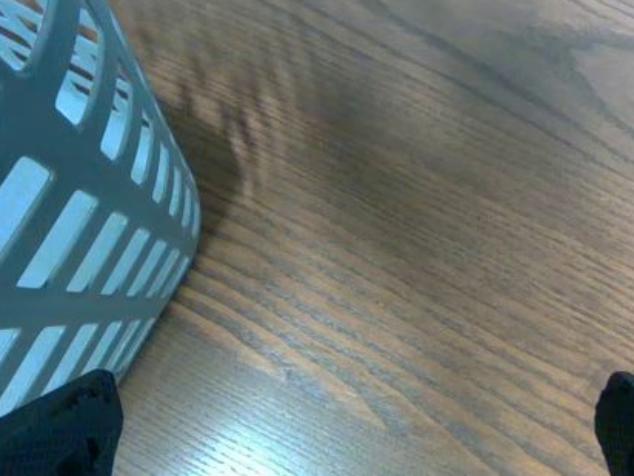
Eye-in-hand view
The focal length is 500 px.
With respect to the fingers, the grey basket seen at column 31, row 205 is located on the left.
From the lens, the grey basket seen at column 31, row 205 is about 99 mm away.
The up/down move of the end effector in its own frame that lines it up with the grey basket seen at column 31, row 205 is 32 mm up.
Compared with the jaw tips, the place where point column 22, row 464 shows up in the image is lower.
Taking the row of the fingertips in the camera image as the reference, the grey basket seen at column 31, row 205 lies above it.
